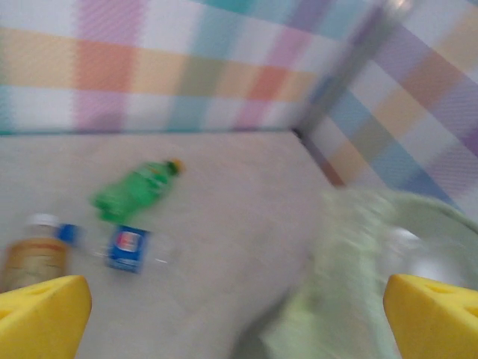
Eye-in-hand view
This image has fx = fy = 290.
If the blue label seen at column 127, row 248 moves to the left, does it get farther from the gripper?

Yes

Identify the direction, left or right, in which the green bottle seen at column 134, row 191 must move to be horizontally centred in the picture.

Right

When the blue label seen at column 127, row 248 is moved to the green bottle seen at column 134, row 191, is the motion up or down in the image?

Up

